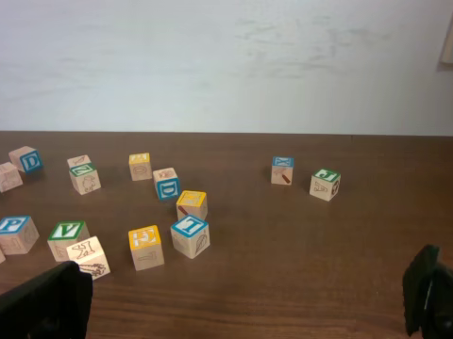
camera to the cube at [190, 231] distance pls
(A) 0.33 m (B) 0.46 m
(A)
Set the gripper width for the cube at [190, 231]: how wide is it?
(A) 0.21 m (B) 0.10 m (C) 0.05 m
(C)
